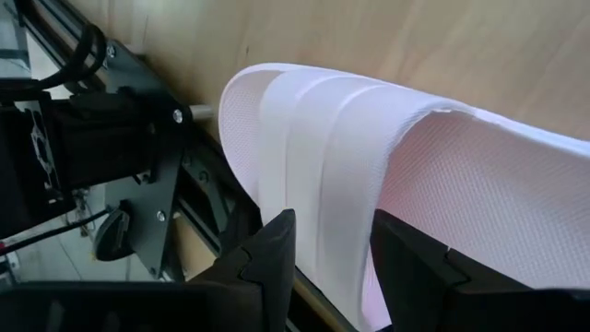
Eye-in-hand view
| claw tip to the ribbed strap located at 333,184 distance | 0.6 inches |
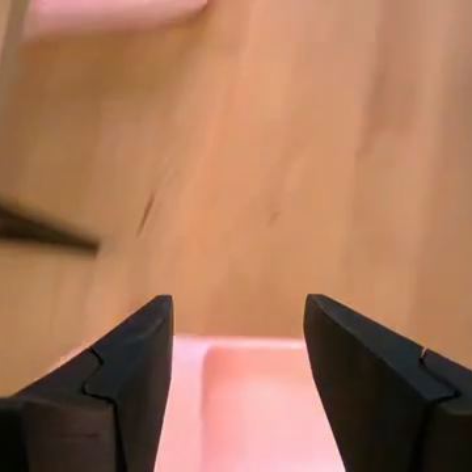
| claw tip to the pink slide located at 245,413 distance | 7.4 inches |
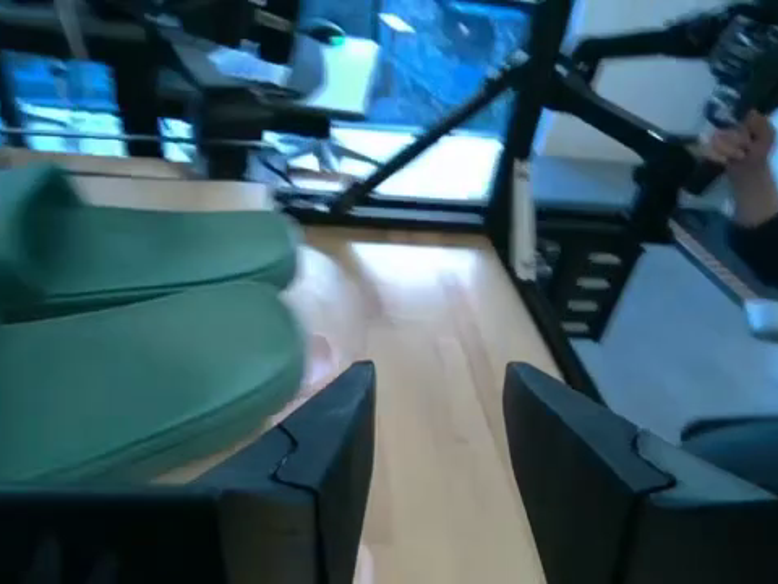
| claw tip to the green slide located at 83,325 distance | 8.1 inches |
